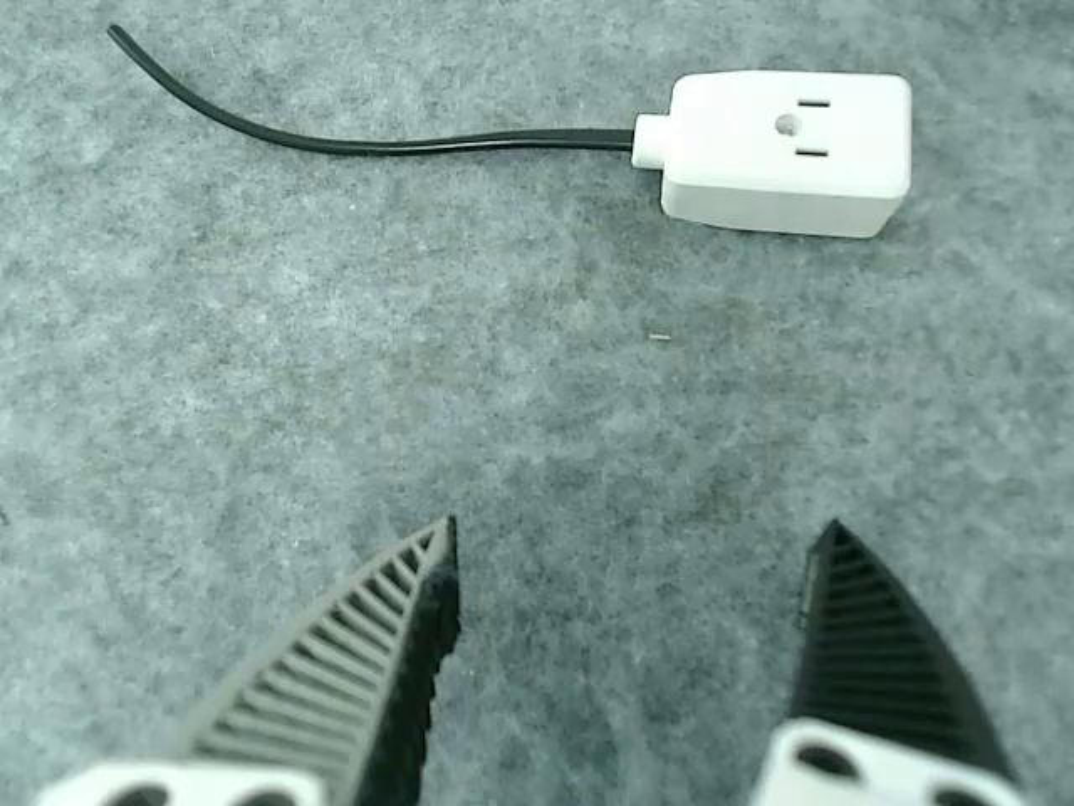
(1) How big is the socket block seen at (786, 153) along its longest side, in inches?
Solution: 2.2 in
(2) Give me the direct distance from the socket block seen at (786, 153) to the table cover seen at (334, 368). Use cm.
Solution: 10.4 cm
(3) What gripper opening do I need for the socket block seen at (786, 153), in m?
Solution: 0.033 m
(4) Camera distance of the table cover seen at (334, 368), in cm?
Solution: 16.4 cm
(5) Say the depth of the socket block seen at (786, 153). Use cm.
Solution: 15.6 cm
